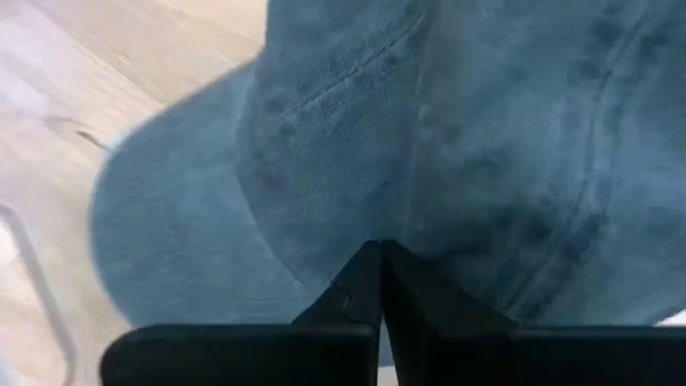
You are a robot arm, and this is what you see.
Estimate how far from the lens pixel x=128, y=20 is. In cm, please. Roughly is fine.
20 cm
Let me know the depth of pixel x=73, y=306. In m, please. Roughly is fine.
0.17 m
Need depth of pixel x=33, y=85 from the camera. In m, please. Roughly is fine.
0.18 m
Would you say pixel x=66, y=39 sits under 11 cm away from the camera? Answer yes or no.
no
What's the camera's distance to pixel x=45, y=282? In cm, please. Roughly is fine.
17 cm
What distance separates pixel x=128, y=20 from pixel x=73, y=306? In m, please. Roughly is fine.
0.16 m
